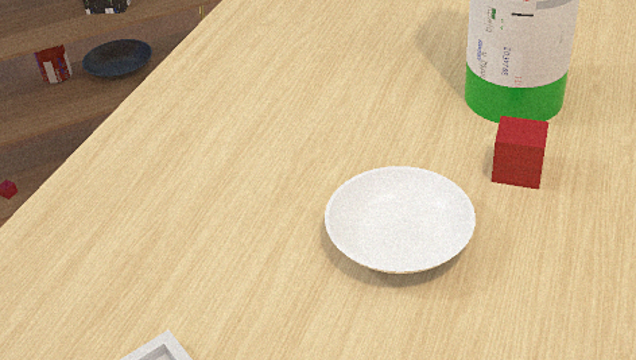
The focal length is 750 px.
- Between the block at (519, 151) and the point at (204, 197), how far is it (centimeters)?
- They're about 25.1 centimetres apart.
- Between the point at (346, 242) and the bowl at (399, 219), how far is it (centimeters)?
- They're about 4.9 centimetres apart.
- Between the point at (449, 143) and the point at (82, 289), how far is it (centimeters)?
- They're about 31.5 centimetres apart.
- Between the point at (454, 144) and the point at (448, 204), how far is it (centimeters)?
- They're about 8.8 centimetres apart.
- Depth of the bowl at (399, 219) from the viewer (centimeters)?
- Estimated at 57.2 centimetres.
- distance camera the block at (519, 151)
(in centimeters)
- I'd say 57.3 centimetres.
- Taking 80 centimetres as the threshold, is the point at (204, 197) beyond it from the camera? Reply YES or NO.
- NO
